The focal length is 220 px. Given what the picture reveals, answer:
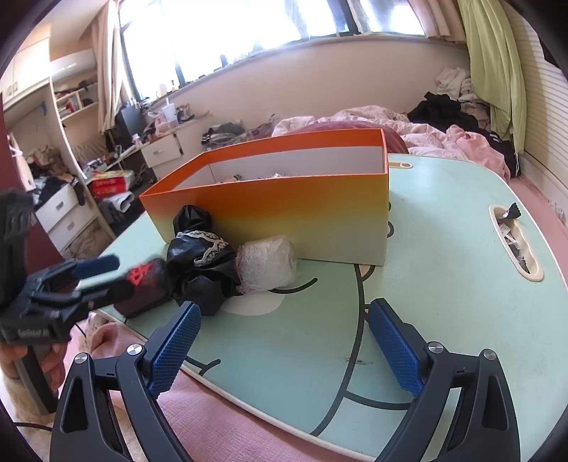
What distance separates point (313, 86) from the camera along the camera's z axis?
108.0 cm

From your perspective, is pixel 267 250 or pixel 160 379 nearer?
pixel 160 379

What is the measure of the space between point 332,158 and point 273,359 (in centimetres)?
21.1

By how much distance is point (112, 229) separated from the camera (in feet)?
4.63

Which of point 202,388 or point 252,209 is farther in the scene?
point 252,209

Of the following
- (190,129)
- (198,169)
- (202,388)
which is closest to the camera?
(202,388)

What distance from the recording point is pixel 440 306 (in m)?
0.11

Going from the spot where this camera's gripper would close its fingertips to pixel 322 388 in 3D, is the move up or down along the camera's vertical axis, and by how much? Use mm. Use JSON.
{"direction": "down", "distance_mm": 38}

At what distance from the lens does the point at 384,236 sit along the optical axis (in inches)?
5.15

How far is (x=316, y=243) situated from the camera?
0.16 m

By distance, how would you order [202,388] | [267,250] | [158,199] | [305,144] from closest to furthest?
[202,388] < [267,250] < [158,199] < [305,144]

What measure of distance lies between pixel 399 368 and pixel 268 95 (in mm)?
1517

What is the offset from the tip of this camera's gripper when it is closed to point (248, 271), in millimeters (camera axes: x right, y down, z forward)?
(-25, -17, 18)

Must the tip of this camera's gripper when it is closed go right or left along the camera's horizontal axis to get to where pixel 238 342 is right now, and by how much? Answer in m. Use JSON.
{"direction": "left", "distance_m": 0.030}

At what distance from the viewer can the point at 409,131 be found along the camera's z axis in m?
0.53

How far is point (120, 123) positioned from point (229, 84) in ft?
3.63

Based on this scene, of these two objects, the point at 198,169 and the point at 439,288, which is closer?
the point at 439,288

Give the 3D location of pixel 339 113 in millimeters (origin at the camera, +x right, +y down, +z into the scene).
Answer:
(235, -545, 791)

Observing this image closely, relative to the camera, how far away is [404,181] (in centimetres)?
23.0

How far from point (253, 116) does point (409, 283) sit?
1518 mm

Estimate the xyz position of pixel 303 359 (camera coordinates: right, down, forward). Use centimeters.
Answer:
(1.1, 6.4, 11.0)

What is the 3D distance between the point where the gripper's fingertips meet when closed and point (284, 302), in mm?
14

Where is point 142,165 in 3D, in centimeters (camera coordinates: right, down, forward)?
(-118.0, -64.2, 147.3)

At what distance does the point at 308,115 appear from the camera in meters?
1.22

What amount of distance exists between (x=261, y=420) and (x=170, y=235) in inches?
8.02

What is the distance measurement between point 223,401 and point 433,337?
0.406ft

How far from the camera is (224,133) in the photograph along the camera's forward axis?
4.385 feet
